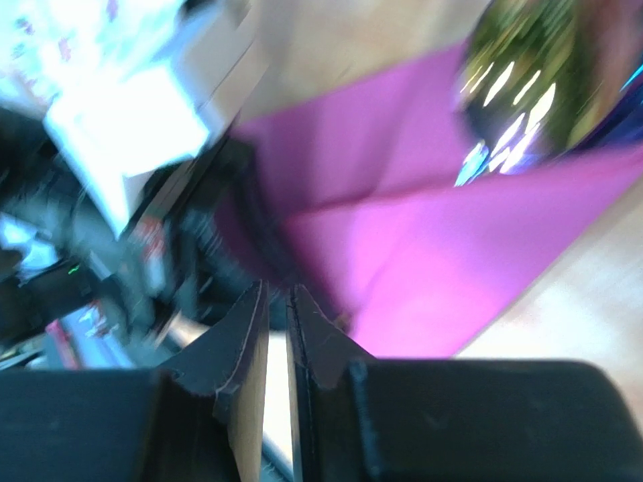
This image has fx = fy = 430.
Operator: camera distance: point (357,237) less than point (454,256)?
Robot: no
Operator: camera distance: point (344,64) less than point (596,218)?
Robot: no
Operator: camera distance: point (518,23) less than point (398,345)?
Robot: yes
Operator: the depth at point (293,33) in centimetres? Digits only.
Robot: 19.1
